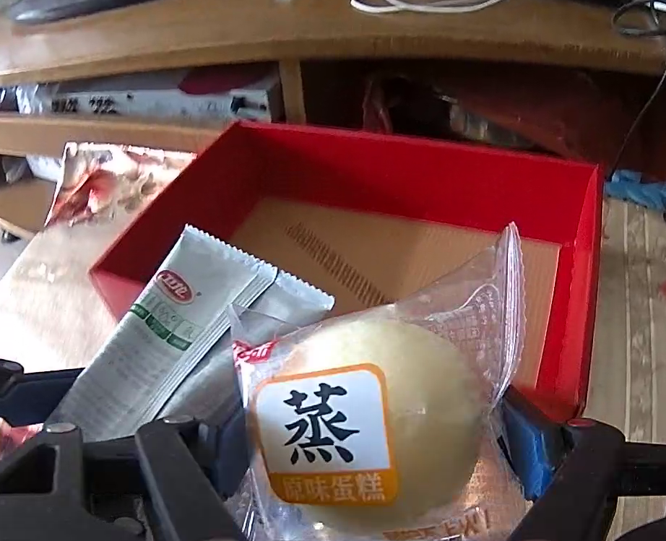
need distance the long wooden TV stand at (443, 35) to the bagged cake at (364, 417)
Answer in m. 0.326m
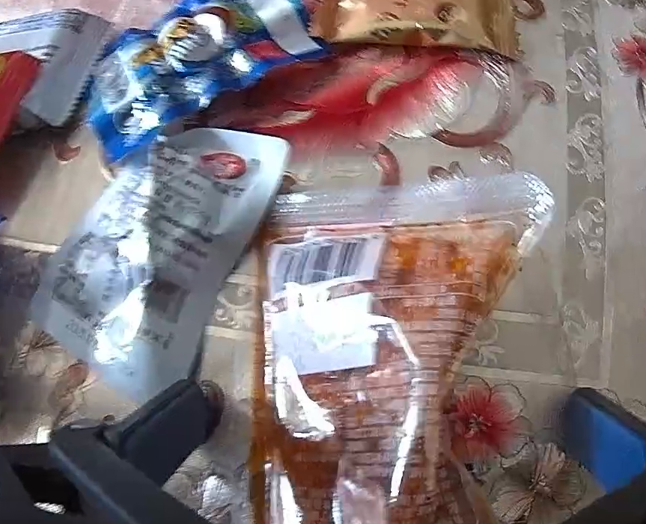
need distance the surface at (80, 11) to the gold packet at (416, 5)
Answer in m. 0.140m
